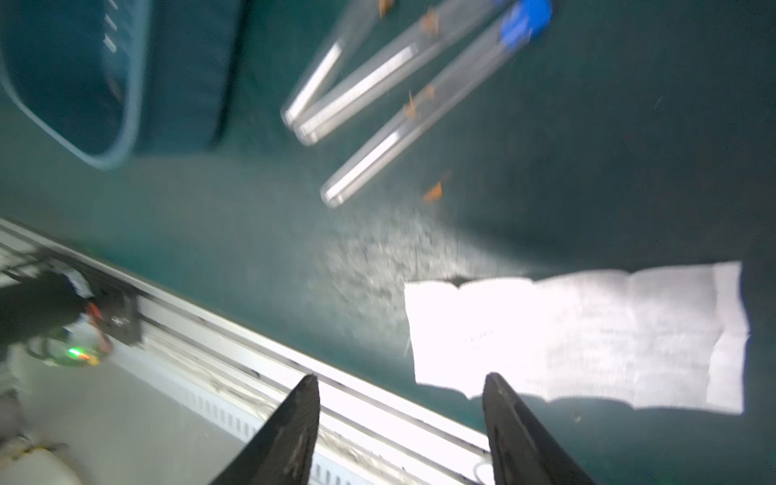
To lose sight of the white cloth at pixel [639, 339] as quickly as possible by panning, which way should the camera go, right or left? left
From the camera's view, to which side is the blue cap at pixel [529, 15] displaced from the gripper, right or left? right
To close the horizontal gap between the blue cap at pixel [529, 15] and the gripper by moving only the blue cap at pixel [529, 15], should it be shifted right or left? left
